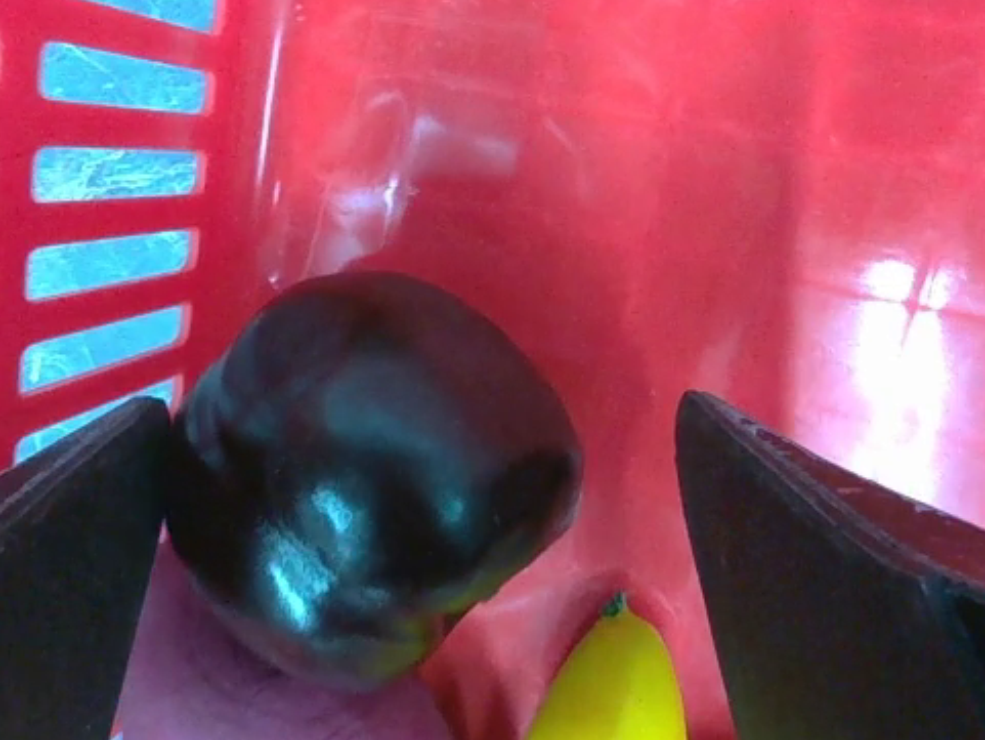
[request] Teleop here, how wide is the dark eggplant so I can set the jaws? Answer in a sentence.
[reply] The real-world width of the dark eggplant is close to 59 mm.
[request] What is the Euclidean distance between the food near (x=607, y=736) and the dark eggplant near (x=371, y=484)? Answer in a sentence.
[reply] Going straight from the food near (x=607, y=736) to the dark eggplant near (x=371, y=484) covers 69 mm.
